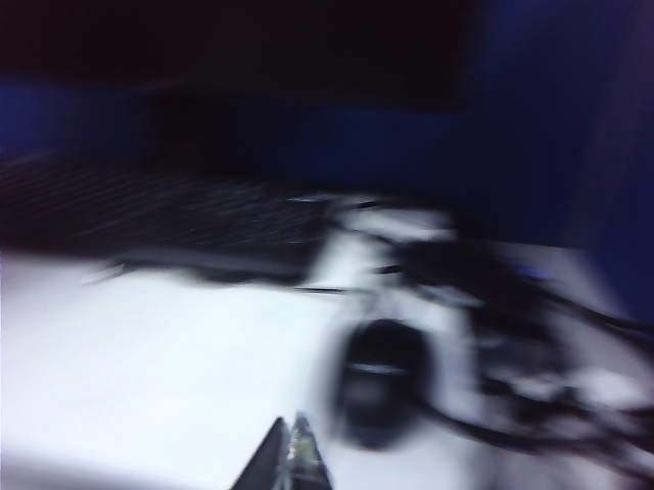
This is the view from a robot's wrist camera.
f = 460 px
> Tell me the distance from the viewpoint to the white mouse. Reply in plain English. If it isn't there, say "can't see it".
can't see it
> From the camera, how far is point (565, 396)? Reply in plain English.
About 328 millimeters.
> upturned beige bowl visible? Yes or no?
No
